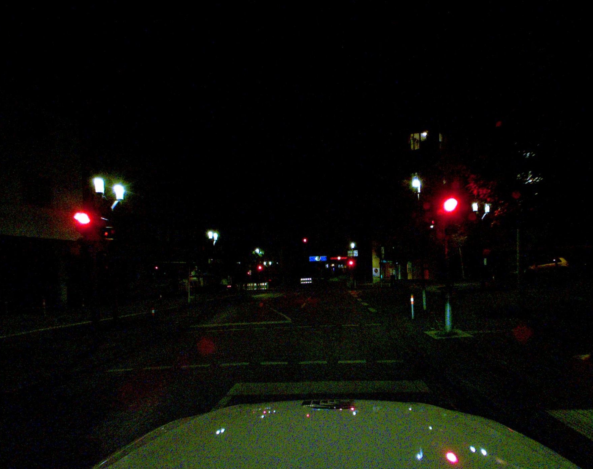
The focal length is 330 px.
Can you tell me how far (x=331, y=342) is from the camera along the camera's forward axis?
7111mm

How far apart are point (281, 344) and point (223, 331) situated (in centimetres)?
298

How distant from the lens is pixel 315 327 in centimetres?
948

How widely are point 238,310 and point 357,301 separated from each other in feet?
22.0

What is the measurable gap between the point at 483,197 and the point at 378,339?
3.79 meters

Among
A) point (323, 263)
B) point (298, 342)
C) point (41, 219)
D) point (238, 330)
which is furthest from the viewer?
point (323, 263)

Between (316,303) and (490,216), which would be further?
(316,303)

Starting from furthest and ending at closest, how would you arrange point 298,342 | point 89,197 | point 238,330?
point 238,330 → point 89,197 → point 298,342

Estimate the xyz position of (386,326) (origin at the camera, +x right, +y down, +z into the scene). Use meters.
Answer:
(2.64, 2.65, 9.04)

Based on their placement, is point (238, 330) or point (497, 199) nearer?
point (497, 199)

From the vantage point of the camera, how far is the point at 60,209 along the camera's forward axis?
18.0 meters

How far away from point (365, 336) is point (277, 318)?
5217 mm

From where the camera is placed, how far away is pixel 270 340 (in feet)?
25.6

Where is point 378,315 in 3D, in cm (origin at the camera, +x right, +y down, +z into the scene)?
(304, 292, 1145)

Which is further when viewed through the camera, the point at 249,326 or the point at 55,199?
the point at 55,199

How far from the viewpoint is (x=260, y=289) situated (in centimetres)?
4264

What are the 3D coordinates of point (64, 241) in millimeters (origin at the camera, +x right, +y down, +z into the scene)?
(-12482, 489, 18919)

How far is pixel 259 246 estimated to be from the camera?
4022 cm

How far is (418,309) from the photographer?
1221 centimetres

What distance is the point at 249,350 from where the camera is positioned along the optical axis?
6592 millimetres

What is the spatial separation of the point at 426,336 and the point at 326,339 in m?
2.37

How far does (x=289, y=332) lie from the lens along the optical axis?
8847mm

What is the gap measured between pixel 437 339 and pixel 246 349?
4241mm
